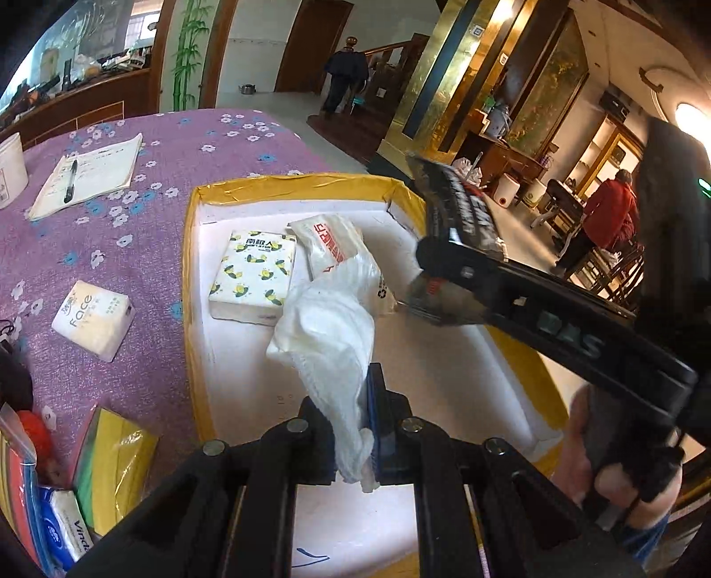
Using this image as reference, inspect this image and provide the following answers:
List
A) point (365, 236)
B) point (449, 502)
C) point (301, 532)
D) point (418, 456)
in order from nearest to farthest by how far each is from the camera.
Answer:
1. point (449, 502)
2. point (418, 456)
3. point (301, 532)
4. point (365, 236)

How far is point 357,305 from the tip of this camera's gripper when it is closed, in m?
0.03

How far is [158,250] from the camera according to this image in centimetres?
19.5

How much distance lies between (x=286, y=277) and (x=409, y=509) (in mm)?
174

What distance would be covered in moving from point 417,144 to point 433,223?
6.410 ft

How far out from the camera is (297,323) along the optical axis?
11.2 centimetres

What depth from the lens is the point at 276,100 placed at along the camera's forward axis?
122.89 inches

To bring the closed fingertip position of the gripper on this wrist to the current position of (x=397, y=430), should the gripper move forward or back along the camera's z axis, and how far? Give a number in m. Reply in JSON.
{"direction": "back", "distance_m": 0.054}

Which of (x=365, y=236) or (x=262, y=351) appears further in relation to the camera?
(x=365, y=236)

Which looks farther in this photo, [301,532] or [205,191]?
[205,191]

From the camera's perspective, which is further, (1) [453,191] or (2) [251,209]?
(2) [251,209]

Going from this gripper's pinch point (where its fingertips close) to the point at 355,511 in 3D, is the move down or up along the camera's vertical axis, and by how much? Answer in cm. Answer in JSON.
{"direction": "down", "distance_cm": 8.8}

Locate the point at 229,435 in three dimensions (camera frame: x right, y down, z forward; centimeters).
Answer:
(-7.3, 7.8, 13.3)

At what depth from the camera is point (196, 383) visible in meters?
0.12

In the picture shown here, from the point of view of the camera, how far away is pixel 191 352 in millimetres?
123

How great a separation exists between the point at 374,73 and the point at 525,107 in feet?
6.02

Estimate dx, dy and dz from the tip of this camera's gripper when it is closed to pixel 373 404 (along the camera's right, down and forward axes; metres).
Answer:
(0.007, 0.000, -0.043)

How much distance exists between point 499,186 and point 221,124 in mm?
3377

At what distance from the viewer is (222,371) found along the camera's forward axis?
155 mm

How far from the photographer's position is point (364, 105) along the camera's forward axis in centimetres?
263.6

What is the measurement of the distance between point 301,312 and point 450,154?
227.0cm

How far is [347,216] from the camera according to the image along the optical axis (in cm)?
28.4

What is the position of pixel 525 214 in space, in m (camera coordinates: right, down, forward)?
(2.473, -1.240, 3.265)

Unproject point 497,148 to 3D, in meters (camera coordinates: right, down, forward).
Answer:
(1.351, -1.442, 2.049)

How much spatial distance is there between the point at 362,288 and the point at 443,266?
63 millimetres

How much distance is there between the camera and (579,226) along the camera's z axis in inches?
94.46

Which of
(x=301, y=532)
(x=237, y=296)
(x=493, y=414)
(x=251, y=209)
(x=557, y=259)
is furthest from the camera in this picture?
(x=557, y=259)
